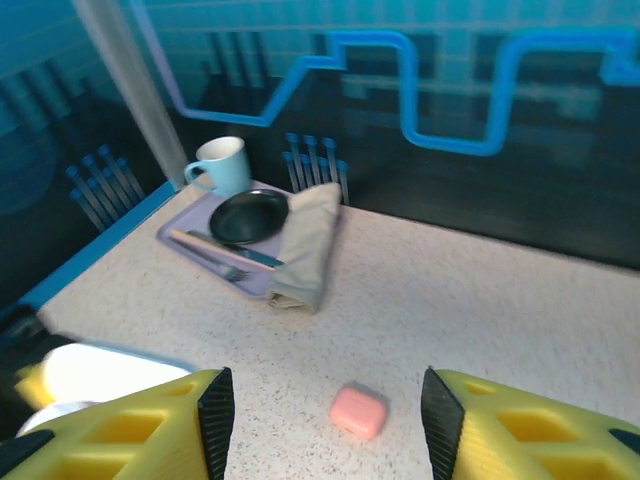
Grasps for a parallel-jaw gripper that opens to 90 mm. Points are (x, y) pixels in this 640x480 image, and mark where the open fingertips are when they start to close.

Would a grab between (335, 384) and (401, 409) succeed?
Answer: No

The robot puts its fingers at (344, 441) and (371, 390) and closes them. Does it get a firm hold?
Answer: Yes

